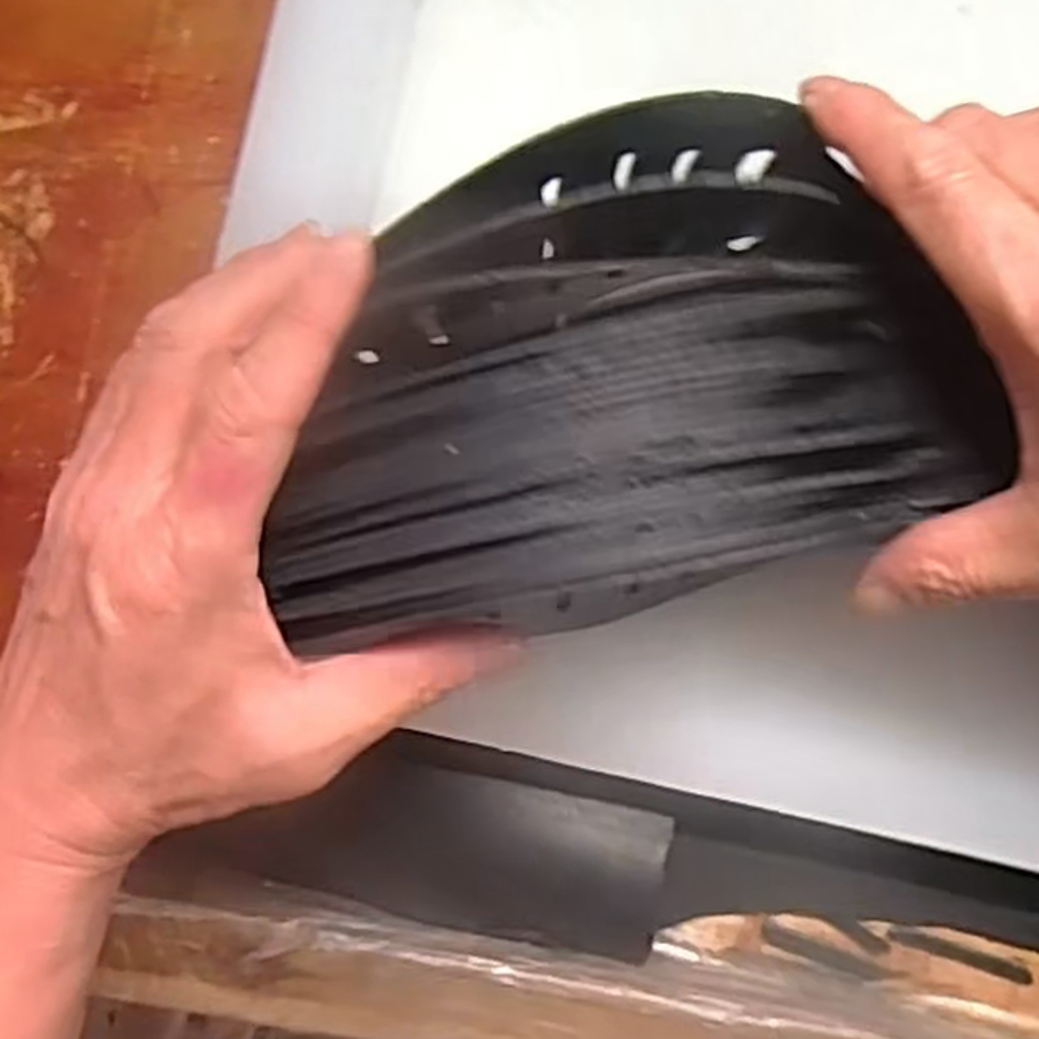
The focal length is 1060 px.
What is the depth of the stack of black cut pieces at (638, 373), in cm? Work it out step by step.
Opposite edges: (260, 573), (993, 363)
True span ~ 19.8 cm
Span in the image = sqrt((993 - 260)**2 + (573 - 363)**2) = 762 px
Depth = focal length * true span / span in the image = 1060 * 19.8 / 762 = 27.5 cm
